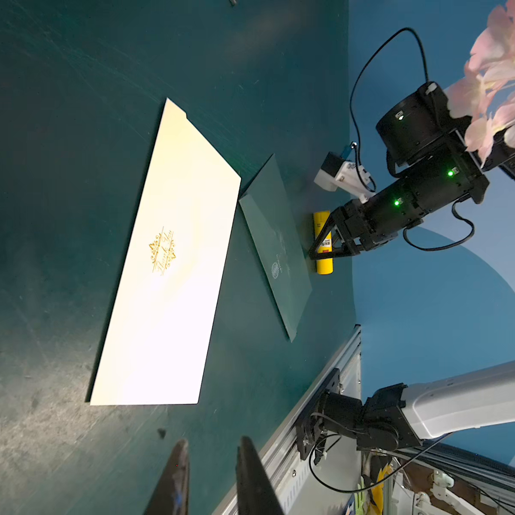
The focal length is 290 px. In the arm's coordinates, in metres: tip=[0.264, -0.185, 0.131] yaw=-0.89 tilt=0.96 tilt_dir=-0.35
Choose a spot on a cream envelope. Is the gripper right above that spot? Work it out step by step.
Cream envelope: pixel (152, 363)
Where the gripper would land: (57, 362)
Gap right in the picture ≈ 0.068 m
Gap up in the picture ≈ -0.018 m
Picture right, in the arm's axes = (cos(yaw), sin(yaw)) = (cos(-0.89), sin(-0.89)) = (0.629, -0.777)
Picture up, in the arm's axes = (-sin(yaw), cos(yaw)) = (0.777, 0.629)
Move = gap right * picture right + gap up * picture up = 0.068 * (0.629, -0.777) + (-0.018) * (0.777, 0.629) = (0.029, -0.064) m
New position = tip + move = (0.264, -0.185) + (0.029, -0.064) = (0.293, -0.249) m
Distance to move = sqrt(0.029^2 + (-0.064)^2) = 0.070 m
Lined up (within 0.02 m)? 0.070 >= 0.02, so no
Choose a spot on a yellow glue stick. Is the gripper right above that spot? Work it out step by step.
Yellow glue stick: pixel (320, 217)
Where the gripper would land: (57, 362)
Gap right in the picture ≈ 0.399 m
Gap up in the picture ≈ 0.125 m
Picture right, in the arm's axes = (cos(yaw), sin(yaw)) = (cos(-0.89), sin(-0.89)) = (0.629, -0.777)
Picture up, in the arm's axes = (-sin(yaw), cos(yaw)) = (0.777, 0.629)
Move = gap right * picture right + gap up * picture up = 0.399 * (0.629, -0.777) + 0.125 * (0.777, 0.629) = (0.348, -0.231) m
New position = tip + move = (0.264, -0.185) + (0.348, -0.231) = (0.612, -0.416) m
Distance to move = sqrt(0.348^2 + (-0.231)^2) = 0.418 m
Lined up (within 0.02 m)? 0.418 >= 0.02, so no
